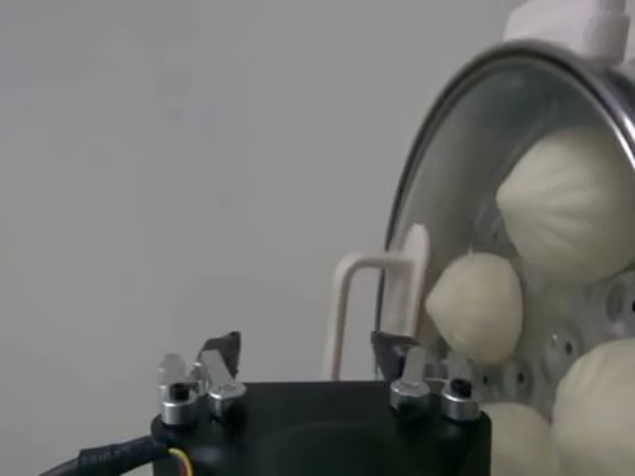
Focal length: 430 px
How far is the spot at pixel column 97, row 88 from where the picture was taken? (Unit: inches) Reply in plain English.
Approximately 19.7 inches.
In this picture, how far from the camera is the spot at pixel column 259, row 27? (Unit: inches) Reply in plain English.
It's roughly 19.8 inches from the lens.
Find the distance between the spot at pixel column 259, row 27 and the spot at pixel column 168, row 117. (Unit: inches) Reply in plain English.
Roughly 6.0 inches in a straight line.
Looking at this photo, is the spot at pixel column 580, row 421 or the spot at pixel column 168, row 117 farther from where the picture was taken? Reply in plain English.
My answer is the spot at pixel column 168, row 117.
